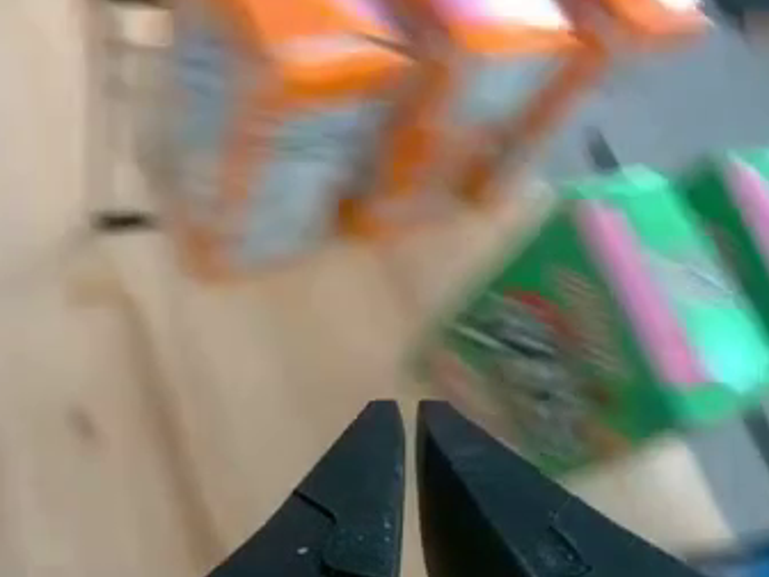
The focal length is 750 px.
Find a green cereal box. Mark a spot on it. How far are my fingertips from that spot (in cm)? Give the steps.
Where the fingertips would meet: at (425, 439), depth ≈ 10.9 cm
Green cereal box: at (598, 351), depth ≈ 20.8 cm
Ahead = object depth − fingertip depth = 20.8 − 10.9 = 9.9 cm
Right of the fingertips ≈ 5.8 cm
Down from the fingertips ≈ -0.8 cm
Distance = √(ahead² + right² + down²) = √(9.9² + 5.8² + (-0.8)²) = 11.5 cm
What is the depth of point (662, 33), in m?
0.267
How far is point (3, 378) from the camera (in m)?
0.397
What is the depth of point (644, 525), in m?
0.308
